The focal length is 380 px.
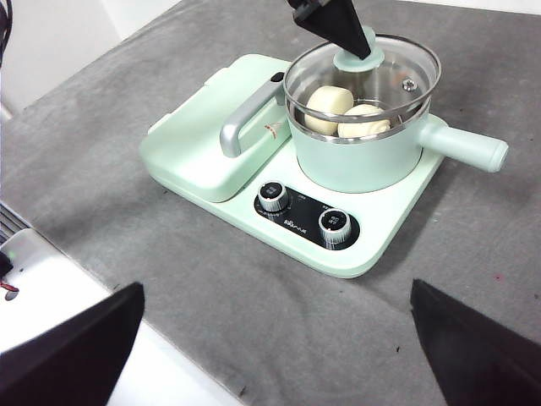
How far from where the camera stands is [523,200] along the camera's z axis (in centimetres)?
45.5

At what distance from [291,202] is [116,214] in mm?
289

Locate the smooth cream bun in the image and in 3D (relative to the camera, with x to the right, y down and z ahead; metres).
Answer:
(329, 106), at (0.060, -0.109, 0.437)

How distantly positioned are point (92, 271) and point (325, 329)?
0.323 meters

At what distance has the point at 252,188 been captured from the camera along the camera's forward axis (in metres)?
0.479

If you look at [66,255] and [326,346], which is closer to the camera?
[326,346]

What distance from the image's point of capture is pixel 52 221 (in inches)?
23.36

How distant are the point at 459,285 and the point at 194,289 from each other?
301 mm

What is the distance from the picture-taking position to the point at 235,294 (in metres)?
0.451

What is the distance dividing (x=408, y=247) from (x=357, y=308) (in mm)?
97

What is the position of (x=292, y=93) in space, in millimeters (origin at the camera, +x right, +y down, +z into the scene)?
(17, -123, 434)

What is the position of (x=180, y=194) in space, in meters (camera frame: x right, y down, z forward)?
(-0.134, -0.010, 0.526)

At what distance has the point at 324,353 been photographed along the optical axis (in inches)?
15.34

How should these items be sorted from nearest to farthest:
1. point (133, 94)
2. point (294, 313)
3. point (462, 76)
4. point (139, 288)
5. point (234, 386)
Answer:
point (139, 288)
point (234, 386)
point (294, 313)
point (462, 76)
point (133, 94)

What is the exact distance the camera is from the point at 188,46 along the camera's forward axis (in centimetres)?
86.9

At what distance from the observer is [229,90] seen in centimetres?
56.6

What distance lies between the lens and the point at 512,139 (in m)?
0.516

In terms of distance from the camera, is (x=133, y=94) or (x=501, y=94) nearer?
(x=501, y=94)
